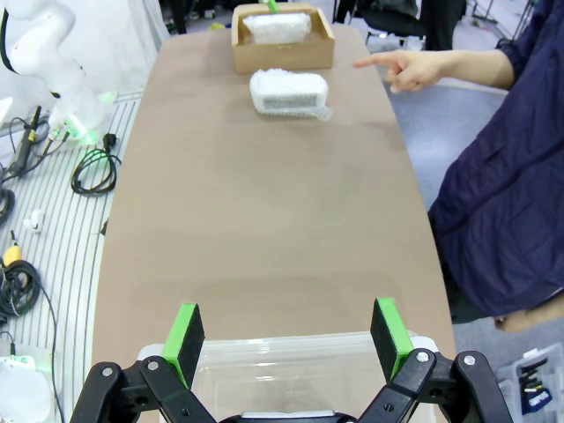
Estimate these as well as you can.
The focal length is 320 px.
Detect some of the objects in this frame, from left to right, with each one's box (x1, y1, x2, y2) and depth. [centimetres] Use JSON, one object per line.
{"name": "black coiled cable", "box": [0, 260, 41, 317], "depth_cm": 59.8}
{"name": "black coiled cable", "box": [0, 188, 15, 225], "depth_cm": 71.9}
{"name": "black coiled cable", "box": [71, 134, 122, 196], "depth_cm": 75.8}
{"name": "clear plastic container", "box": [192, 332, 436, 423], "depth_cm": 43.9}
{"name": "brown cardboard box", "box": [232, 4, 335, 74], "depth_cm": 69.8}
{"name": "bubble wrapped package", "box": [243, 12, 311, 44], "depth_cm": 74.9}
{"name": "bubble wrapped package", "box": [249, 69, 330, 120], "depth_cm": 59.8}
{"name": "black chair", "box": [349, 0, 426, 45], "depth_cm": 178.2}

